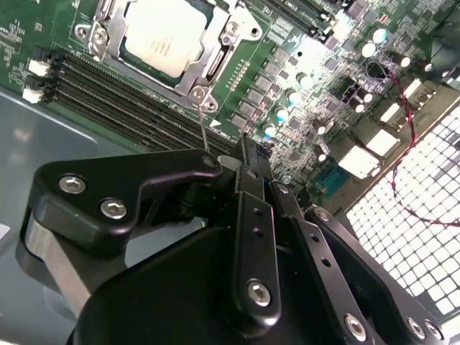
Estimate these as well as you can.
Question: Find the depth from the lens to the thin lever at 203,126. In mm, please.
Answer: ~206 millimeters.

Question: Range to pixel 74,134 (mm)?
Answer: ~204 millimeters.

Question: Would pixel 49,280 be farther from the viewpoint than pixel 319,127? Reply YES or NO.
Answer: NO.

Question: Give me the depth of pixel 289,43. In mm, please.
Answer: ~180 millimeters.

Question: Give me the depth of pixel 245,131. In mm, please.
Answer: ~211 millimeters.

